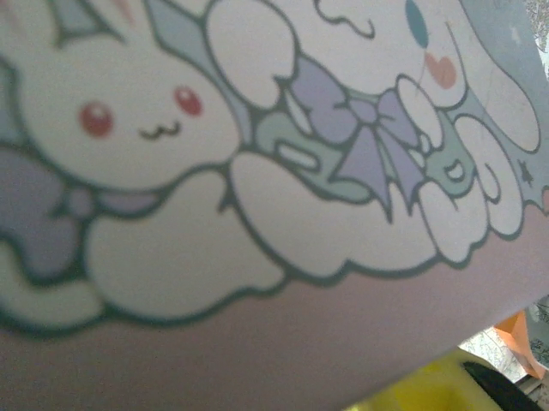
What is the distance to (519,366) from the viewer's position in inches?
18.53
